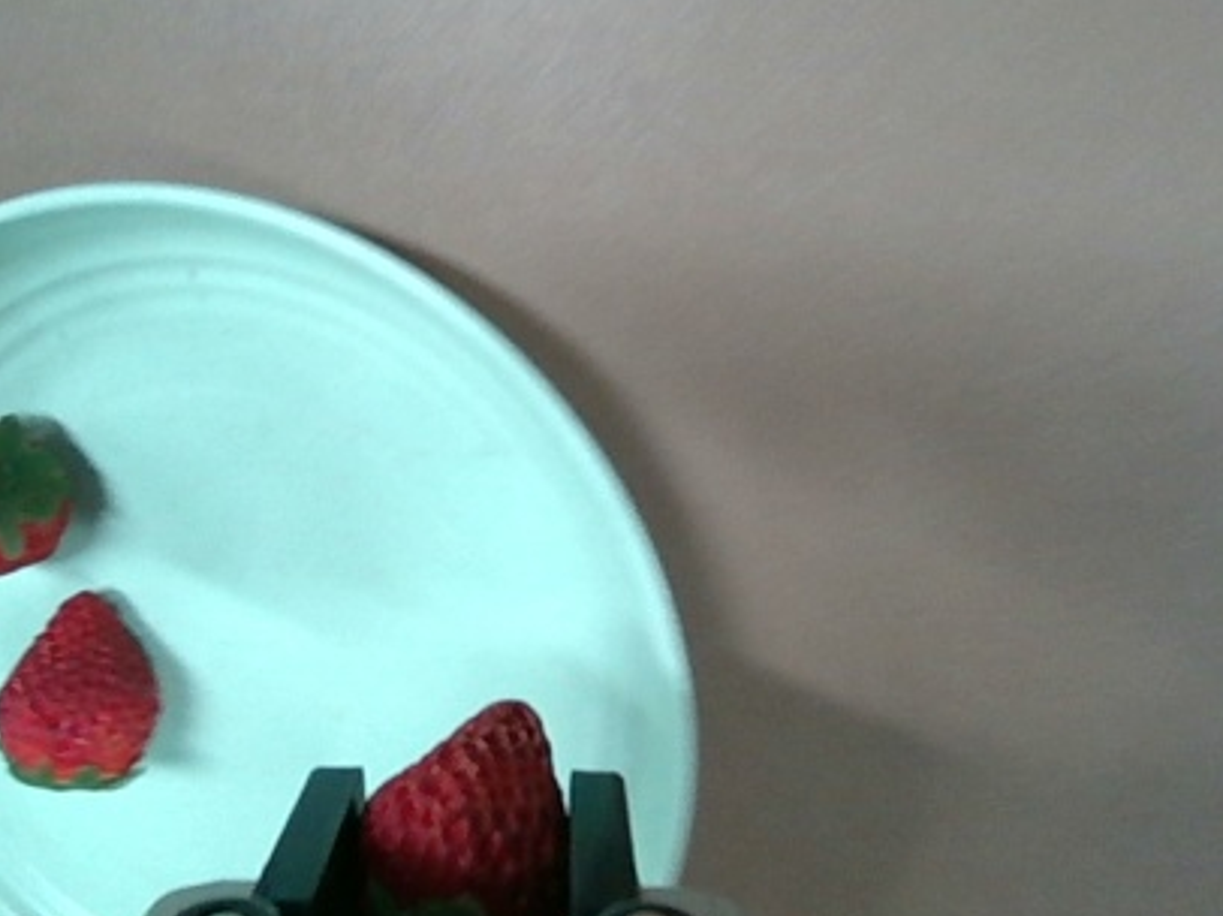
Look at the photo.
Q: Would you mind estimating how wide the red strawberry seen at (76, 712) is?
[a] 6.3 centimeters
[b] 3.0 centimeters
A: [b]
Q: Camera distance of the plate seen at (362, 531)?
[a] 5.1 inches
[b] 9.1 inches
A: [b]
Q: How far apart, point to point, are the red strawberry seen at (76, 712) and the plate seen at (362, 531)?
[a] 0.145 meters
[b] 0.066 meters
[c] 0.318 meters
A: [b]
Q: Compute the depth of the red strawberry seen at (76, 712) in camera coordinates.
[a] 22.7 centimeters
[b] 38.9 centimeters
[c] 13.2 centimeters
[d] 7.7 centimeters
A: [a]
